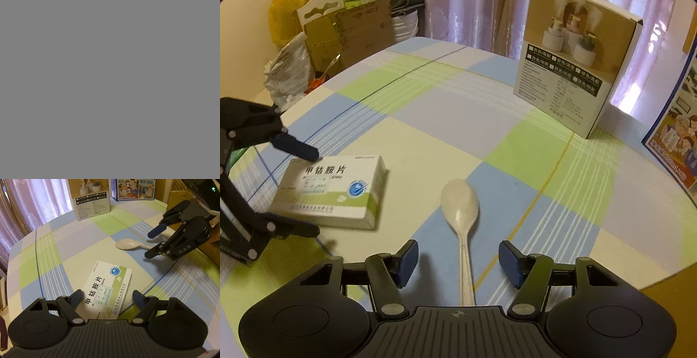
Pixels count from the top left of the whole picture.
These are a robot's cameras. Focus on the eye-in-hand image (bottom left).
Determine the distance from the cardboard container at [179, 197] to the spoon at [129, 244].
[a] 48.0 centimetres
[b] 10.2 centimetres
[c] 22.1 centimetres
[c] 22.1 centimetres

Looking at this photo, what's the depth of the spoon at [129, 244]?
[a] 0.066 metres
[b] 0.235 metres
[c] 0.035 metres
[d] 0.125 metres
[b] 0.235 metres

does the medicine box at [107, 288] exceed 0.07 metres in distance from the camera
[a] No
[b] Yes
[b] Yes

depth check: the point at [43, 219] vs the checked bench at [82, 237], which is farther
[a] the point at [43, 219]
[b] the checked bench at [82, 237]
[a] the point at [43, 219]

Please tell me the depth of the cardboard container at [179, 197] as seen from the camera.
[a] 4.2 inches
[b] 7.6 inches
[b] 7.6 inches

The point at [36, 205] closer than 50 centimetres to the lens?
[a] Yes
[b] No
[b] No

